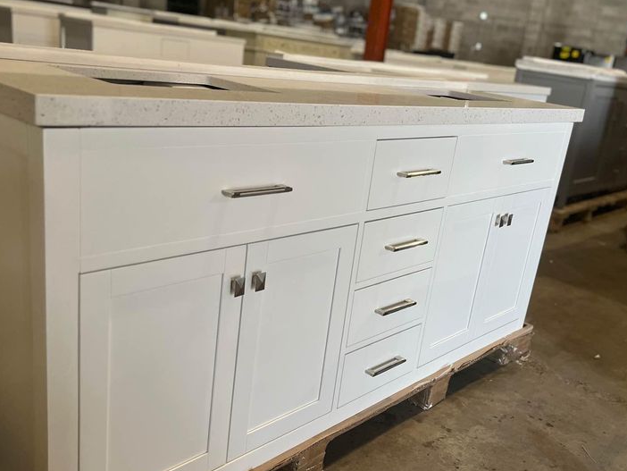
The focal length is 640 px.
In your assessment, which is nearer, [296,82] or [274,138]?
[274,138]

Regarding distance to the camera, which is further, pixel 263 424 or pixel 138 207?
pixel 263 424

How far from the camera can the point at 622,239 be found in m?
5.03

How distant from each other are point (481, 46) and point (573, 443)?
9057mm

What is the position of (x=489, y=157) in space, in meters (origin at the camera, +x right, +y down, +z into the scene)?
(0.59, -0.26, 2.14)

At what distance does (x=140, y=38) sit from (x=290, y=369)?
408 cm

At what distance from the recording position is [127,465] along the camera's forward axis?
1.39 m

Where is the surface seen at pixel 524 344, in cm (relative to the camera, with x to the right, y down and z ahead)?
(93, 48, 278)

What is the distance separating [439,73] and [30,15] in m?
3.31

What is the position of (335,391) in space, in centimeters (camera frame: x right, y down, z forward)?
(7, 46, 188)

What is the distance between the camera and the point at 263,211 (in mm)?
1442

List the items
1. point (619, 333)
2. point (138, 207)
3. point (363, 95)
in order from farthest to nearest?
point (619, 333) → point (363, 95) → point (138, 207)

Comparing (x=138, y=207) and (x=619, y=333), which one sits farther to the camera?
(x=619, y=333)

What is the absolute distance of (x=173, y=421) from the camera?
144 centimetres

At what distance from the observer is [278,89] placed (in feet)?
5.51

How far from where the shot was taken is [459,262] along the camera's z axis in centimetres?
221

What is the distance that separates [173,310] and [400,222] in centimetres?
78

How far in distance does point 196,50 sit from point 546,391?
4.23m

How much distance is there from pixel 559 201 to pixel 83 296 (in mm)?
4612

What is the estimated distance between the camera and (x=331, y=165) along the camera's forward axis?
5.17 feet

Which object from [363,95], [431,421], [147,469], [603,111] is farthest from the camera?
[603,111]

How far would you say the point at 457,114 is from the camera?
1.90 m

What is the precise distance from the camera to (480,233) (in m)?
2.25
